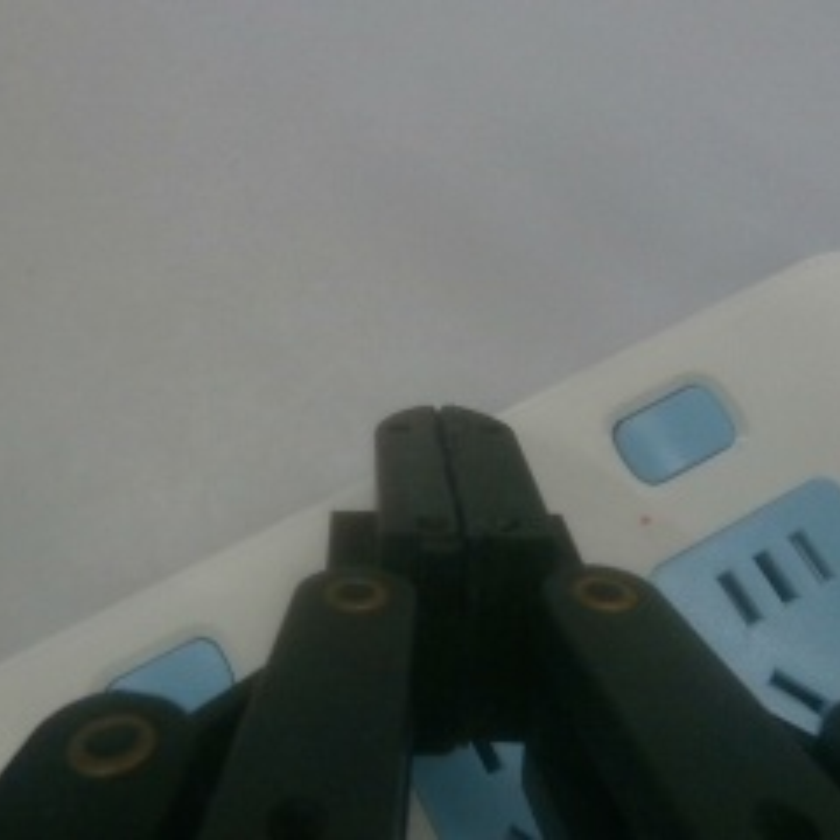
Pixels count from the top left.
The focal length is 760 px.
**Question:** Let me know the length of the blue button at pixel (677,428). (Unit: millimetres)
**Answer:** 18 mm.

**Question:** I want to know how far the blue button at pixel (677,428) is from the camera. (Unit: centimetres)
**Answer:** 11.7 cm.

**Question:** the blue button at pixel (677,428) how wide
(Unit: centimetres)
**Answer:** 1.2 cm.

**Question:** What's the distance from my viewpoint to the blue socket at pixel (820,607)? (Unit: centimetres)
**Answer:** 10.7 cm.

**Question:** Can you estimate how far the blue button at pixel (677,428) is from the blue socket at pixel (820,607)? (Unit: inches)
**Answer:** 1.2 in.

